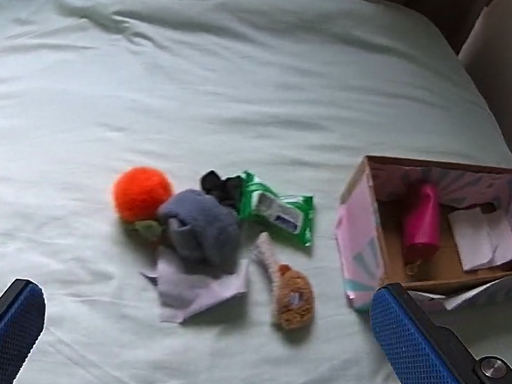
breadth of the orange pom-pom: 72 mm.
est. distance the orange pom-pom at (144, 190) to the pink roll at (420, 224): 355 mm.
